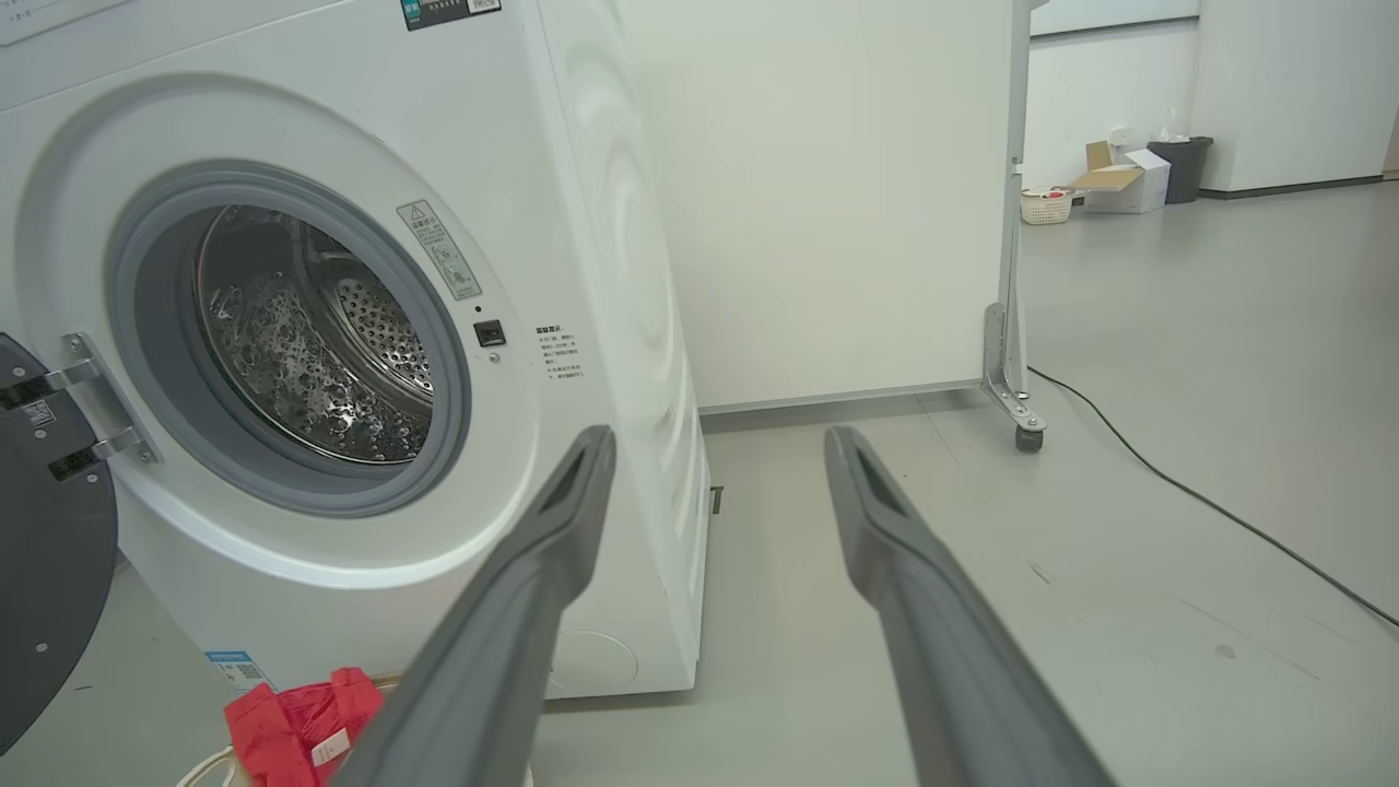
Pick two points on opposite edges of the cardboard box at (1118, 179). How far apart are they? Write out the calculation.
Real span ≈ 38.8 cm
Edge pixels: (1085, 174), (1165, 186)
Span in pixels = √((1165 − 1085)² + (186 − 174)²) = 81 px
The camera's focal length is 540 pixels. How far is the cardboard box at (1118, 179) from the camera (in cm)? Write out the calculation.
Depth = focal length × real span ÷ span in pixels = 540 × 38.8 ÷ 81 = 258.7 cm
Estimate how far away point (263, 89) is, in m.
0.352
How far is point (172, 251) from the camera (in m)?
0.453
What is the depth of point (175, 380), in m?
0.492
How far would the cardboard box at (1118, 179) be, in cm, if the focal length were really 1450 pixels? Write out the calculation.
Depth = focal length × real span ÷ span in pixels = 1450 × 38.8 ÷ 81 = 694.6 cm
